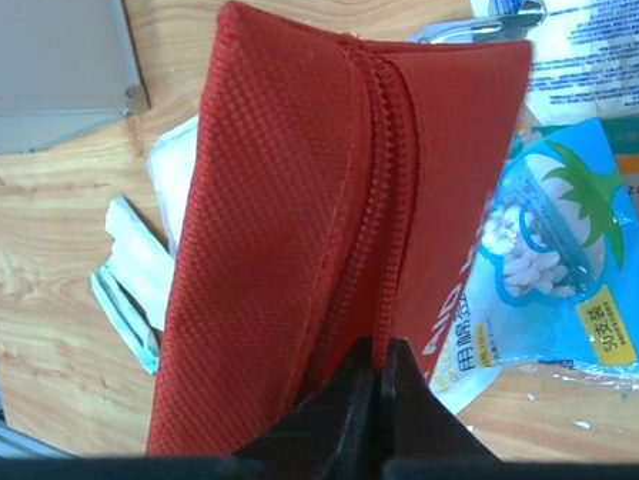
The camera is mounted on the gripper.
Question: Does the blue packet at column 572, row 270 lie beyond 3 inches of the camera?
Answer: yes

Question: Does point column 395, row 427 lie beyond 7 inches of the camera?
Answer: no

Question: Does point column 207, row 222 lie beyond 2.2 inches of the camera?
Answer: yes

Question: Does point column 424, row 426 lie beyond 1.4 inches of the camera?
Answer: yes

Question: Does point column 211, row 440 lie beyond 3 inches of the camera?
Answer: yes

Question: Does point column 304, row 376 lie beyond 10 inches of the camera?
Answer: no

